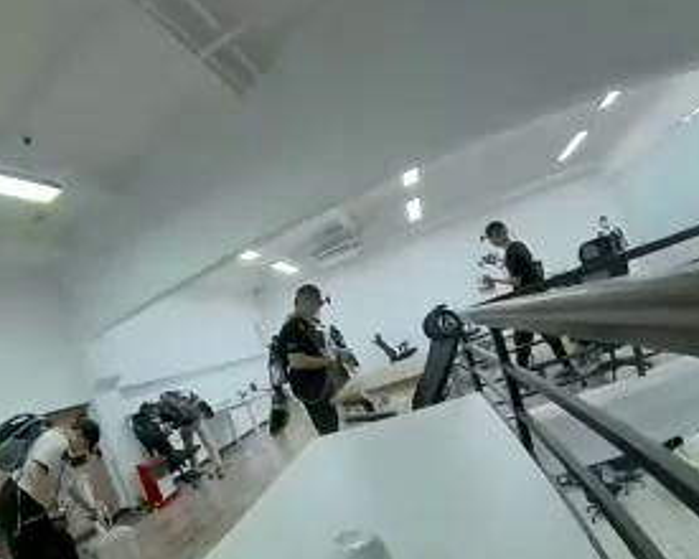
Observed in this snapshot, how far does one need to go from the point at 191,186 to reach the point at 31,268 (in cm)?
205.3

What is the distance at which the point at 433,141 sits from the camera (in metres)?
3.13

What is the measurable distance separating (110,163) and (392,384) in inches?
121.60

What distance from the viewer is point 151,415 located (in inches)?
150.52

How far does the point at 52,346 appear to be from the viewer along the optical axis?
316.1 centimetres

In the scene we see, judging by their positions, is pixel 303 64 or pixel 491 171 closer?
pixel 303 64

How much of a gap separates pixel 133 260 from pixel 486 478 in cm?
375.8

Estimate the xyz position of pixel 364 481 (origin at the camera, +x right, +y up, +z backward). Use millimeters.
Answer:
(53, -428, -772)

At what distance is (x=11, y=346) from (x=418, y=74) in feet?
14.07

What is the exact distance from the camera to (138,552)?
1.72m

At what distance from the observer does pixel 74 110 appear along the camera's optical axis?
2426 millimetres

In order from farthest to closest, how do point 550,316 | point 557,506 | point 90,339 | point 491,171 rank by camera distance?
point 491,171, point 90,339, point 550,316, point 557,506

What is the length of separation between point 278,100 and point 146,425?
11.905 ft

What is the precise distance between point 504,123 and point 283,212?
184.8 cm

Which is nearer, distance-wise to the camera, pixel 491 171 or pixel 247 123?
pixel 247 123

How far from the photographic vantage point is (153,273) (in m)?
3.43

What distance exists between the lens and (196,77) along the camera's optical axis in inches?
116.88

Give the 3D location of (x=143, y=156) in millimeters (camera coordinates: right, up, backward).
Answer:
(-1838, 1269, -3354)

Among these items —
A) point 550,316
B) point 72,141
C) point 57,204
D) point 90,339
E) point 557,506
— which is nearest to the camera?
point 557,506

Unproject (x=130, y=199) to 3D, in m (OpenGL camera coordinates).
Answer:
(-2.104, 0.915, -3.522)

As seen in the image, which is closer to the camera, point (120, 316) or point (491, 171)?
point (120, 316)

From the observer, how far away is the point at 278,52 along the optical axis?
3.23 metres

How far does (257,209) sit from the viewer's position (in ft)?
10.75
